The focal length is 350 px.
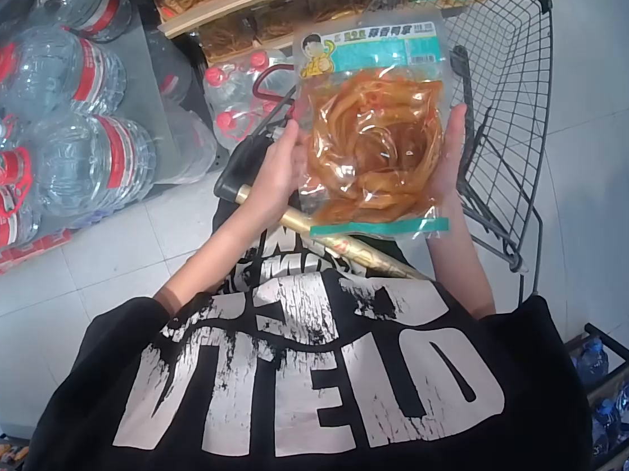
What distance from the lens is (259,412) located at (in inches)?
8.41

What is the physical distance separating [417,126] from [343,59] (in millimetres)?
111

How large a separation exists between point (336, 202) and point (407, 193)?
0.284 ft

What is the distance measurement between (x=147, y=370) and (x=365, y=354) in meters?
0.18

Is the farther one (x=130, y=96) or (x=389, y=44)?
(x=130, y=96)

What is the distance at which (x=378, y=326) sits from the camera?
0.948 ft

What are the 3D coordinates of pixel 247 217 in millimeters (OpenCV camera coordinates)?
(-71, -20, 366)

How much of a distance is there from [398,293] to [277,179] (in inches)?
6.86

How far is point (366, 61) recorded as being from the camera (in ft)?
1.13

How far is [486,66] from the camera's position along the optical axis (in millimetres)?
849

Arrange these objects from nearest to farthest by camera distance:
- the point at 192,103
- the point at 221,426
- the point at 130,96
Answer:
the point at 221,426 → the point at 130,96 → the point at 192,103

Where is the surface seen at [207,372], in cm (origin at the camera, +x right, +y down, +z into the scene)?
(-7.2, 9.6, 21.9)

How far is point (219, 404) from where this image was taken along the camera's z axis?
20.3 centimetres

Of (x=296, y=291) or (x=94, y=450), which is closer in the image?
(x=94, y=450)

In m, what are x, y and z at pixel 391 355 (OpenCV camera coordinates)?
(0.063, 0.096, 0.264)

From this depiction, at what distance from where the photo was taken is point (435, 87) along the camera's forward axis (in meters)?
0.33

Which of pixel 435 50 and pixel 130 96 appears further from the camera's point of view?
pixel 130 96

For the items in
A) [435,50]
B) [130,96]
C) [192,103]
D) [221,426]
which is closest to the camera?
[221,426]

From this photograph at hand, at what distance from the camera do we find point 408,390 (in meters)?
0.23

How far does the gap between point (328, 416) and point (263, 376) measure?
0.06 meters

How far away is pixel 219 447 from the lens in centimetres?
17.5

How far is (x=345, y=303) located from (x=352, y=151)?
168mm

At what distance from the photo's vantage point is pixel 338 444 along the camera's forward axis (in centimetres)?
19.0
